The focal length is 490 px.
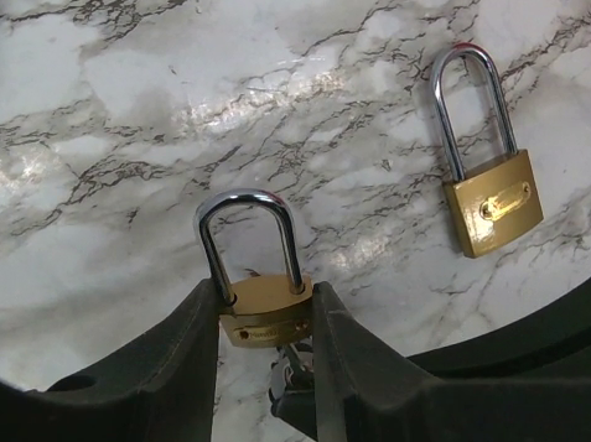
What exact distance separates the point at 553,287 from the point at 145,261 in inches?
10.12

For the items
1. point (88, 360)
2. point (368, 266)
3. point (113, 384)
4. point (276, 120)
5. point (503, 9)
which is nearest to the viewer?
point (113, 384)

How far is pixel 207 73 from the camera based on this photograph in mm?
221

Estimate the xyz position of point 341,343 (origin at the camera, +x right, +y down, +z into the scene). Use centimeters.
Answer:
(0.9, 2.4, 9.4)

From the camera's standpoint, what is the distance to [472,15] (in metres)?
0.274

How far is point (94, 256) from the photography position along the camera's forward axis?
0.209 m

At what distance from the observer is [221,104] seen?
0.225 metres

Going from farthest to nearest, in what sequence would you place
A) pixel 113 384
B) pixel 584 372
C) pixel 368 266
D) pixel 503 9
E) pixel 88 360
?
1. pixel 503 9
2. pixel 368 266
3. pixel 88 360
4. pixel 584 372
5. pixel 113 384

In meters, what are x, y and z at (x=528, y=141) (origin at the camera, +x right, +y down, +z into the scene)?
(0.142, -0.048, 0.298)

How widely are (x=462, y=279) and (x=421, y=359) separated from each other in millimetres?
137

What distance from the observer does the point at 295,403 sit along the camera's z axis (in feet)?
0.570

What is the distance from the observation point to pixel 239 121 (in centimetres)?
22.9

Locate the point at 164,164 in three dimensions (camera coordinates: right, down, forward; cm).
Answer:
(-5.9, -2.6, 21.7)

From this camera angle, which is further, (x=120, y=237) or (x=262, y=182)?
(x=262, y=182)

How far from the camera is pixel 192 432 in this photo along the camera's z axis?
8.9 centimetres

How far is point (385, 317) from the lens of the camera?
269mm

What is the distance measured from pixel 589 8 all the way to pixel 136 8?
0.275 m

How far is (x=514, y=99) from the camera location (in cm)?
29.2

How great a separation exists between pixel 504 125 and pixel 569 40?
3.21 inches

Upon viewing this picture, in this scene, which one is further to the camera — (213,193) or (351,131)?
(351,131)

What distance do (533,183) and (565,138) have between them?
5.2 cm

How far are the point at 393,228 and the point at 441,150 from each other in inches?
2.08

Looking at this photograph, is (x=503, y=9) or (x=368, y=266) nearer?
(x=368, y=266)
